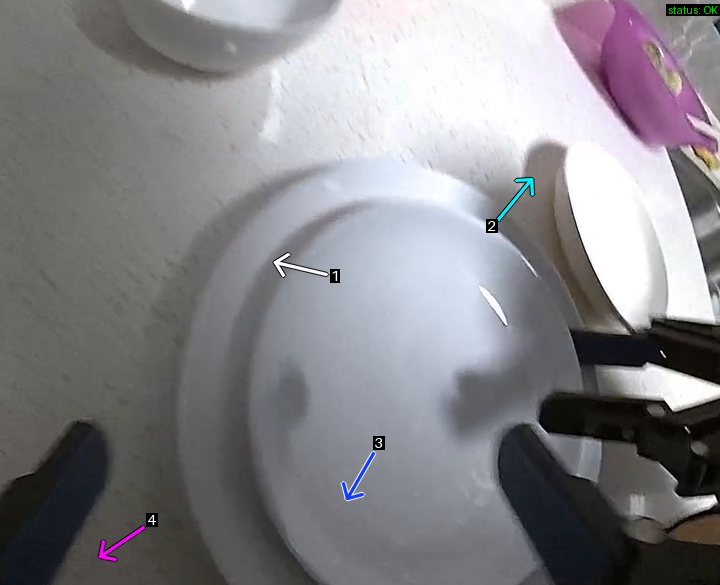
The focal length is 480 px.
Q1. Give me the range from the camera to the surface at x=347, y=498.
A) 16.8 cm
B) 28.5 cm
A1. A

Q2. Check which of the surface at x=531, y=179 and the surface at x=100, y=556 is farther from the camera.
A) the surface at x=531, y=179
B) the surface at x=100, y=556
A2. A

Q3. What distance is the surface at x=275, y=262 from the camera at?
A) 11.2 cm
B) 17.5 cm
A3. B

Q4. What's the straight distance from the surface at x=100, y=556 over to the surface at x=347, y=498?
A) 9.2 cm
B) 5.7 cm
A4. A

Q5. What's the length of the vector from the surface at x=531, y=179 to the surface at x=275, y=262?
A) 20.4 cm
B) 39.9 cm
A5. A

